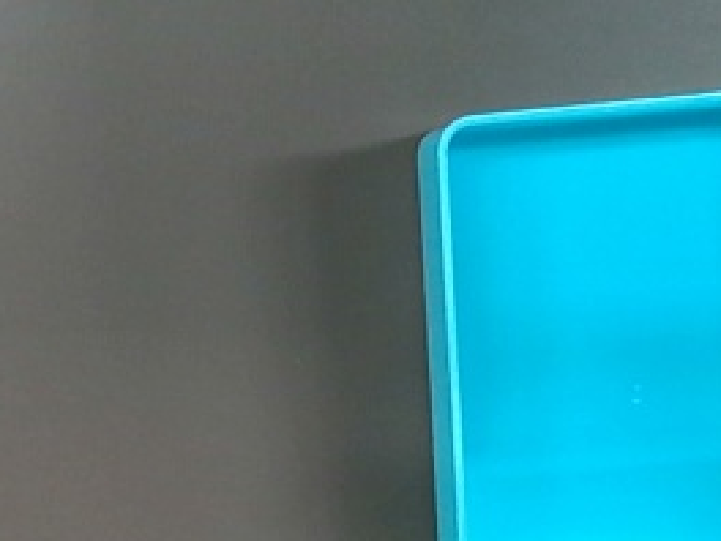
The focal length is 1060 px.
How far are the box at x=711, y=430 and the spot at x=490, y=370 from each other? Answer in cm. Number only.
12.8
How far from the spot at x=219, y=211 is the spot at x=99, y=198? Answer in cm. Number only.
6.4
Estimate depth: the box at x=711, y=430. Answer in cm. Number only.
61.0
So how far away from us is the spot at x=135, y=290 in this picture? Answer in cm. Number only.
55.6
Range to the spot at x=490, y=370? Answer in cm. Number only.
58.8
What's the depth to the spot at x=219, y=211? Answer in cm. Number only.
55.6
